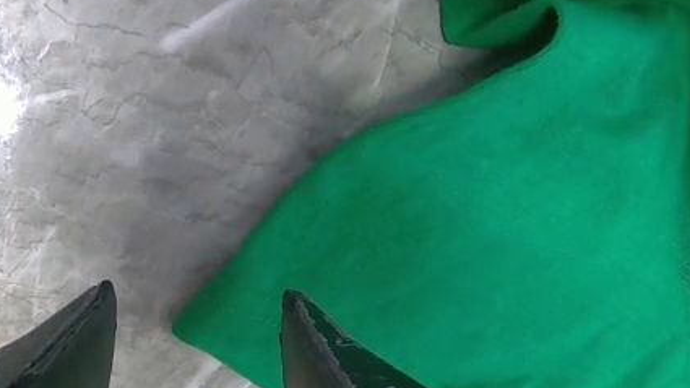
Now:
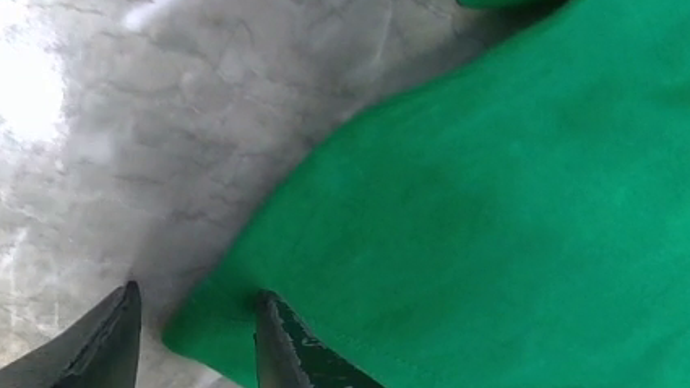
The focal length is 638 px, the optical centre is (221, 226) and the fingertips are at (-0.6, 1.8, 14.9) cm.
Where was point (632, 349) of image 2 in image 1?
[574, 341]
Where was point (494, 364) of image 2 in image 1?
[459, 354]
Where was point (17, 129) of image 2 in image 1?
[56, 134]
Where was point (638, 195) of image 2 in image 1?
[583, 208]
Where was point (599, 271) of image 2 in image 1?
[549, 273]
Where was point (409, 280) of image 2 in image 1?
[393, 277]
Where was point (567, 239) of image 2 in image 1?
[524, 244]
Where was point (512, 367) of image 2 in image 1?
[474, 357]
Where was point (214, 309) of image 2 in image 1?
[223, 303]
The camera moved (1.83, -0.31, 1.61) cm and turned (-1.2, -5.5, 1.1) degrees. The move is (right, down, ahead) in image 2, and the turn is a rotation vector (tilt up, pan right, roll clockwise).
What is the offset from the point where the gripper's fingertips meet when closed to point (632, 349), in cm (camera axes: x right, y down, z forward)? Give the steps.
Match in image 1: (574, 341)
Lens distortion: small
With the camera's turn undone = (574, 341) rotated by (1.2, 5.5, -1.1) degrees = (659, 326)
Shift in x = 659 - 632 = 27 px
Pixels from centre = 659 - 221 = 438 px
Depth = (focal length × move right - pixels from centre × move ahead) / shift = (638 × 1.83 - 438 × 1.61) / 27 = (1167.54 - 705.18) / 27 = 462.36 / 27 = 17.1 cm
Right of the camera = (x - centre x) × depth / focal length = (632 - 221) × 17.1 / 638 = 11.0 cm
Down from the camera = (y - centre y) × depth / focal length = (349 - 226) × 17.1 / 638 = 3.3 cm
From the fingertips = (right, down, depth) - fingertips = (11.0, 3.3, 17.1) - (-0.6, 1.8, 14.9) = (11.6, 1.5, 2.2) cm
Between the fingers? no
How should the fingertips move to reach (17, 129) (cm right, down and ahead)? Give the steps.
Match in image 1: (56, 134)
Lens distortion: small
With the camera's turn undone = (56, 134) rotated by (1.2, 5.5, -1.1) degrees = (118, 125)
Shift in x = 118 - 17 = 101 px
Pixels from centre = 118 - 221 = -103 px
Depth = (focal length × move right - pixels from centre × move ahead) / shift = (638 × 1.83 - (-103) × 1.61) / 101 = (1167.54 - (-165.83)) / 101 = 1333.37 / 101 = 13.2 cm
Right of the camera = (x - centre x) × depth / focal length = (17 - 221) × 13.2 / 638 = -4.2 cm
Down from the camera = (y - centre y) × depth / focal length = (129 - 226) × 13.2 / 638 = -2.0 cm
From the fingertips = (right, down, depth) - fingertips = (-4.2, -2.0, 13.2) - (-0.6, 1.8, 14.9) = (-3.6, -3.8, -1.7) cm
Between the fingers? no
